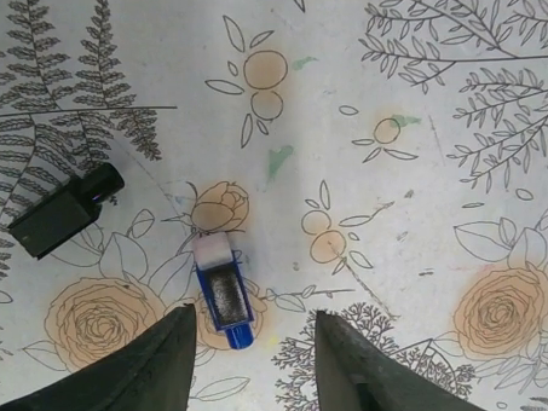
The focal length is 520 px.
Question: On which side should I place a label so it stays clear of the black cap at (x=63, y=210), right or left?
Answer: right

Question: Would shoving the black cap at (x=63, y=210) leftward bring it closer to the middle of the picture?
Answer: no

Question: Sorting by position in the frame with the highest in the image listed first, which of the small blue pen cap at (x=224, y=291) or the black cap at (x=63, y=210) comes first?
Answer: the black cap

